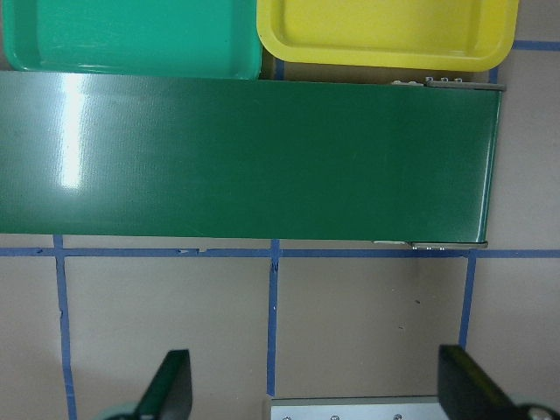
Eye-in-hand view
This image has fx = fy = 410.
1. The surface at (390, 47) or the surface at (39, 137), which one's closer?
Closer: the surface at (39, 137)
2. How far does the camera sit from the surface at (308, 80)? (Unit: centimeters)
Roughly 44.0 cm.
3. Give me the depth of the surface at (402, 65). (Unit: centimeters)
Close to 41.6 cm.
